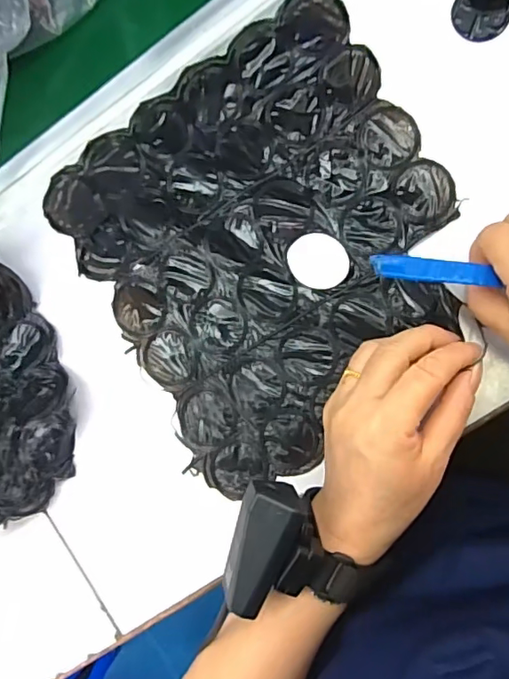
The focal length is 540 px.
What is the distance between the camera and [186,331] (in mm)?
386

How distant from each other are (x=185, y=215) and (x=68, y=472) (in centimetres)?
20.5

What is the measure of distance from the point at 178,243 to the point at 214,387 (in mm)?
104

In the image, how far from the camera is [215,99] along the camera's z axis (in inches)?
15.00

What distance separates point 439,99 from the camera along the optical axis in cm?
34.6

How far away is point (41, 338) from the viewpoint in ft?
1.334

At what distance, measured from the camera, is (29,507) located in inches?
15.82

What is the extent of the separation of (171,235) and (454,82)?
21.3 cm

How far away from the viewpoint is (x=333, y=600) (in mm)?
298

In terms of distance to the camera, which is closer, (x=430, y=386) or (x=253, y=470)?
(x=430, y=386)

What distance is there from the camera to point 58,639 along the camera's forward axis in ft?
1.689

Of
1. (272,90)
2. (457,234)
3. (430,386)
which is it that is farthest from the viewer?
(272,90)

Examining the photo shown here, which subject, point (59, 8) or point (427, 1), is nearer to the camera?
point (427, 1)

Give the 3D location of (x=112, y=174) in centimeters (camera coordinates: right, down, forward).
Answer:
(-9.9, -11.6, 39.8)

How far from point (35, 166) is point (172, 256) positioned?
0.411 feet

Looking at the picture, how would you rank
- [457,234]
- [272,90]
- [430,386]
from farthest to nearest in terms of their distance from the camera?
[272,90] → [457,234] → [430,386]

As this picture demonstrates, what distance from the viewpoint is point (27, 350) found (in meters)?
0.411

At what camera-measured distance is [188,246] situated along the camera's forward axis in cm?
38.4

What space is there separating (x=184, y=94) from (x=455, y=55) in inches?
7.20

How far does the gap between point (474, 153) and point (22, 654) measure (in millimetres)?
559

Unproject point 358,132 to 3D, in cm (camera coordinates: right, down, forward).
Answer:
(7.1, -13.7, 35.8)

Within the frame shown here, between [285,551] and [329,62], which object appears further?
[329,62]

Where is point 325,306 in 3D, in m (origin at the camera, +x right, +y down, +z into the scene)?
(0.050, -0.022, 0.363)
